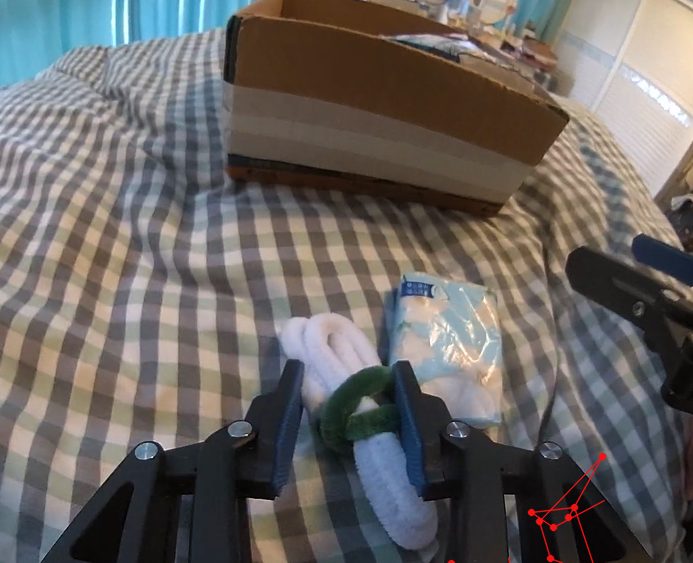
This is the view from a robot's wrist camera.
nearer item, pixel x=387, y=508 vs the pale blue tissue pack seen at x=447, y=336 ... pixel x=387, y=508
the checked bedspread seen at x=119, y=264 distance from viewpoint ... 13 cm
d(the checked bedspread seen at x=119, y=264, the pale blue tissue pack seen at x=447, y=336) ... 17 cm
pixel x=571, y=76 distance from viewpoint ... 155 cm
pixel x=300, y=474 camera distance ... 10 cm
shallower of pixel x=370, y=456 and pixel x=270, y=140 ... pixel x=370, y=456
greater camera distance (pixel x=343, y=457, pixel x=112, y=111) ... pixel x=112, y=111
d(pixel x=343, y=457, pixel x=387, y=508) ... 3 cm
